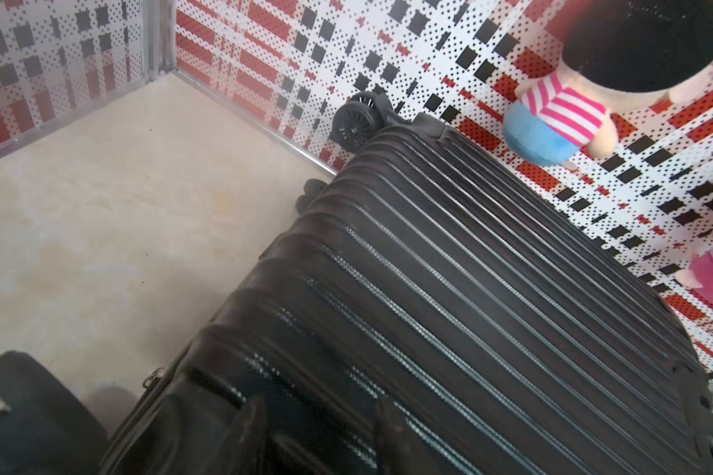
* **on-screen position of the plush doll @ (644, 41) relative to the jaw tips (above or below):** above
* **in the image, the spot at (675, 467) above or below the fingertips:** below
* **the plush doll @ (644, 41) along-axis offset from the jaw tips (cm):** 25
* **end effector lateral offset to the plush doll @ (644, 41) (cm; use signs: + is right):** 29
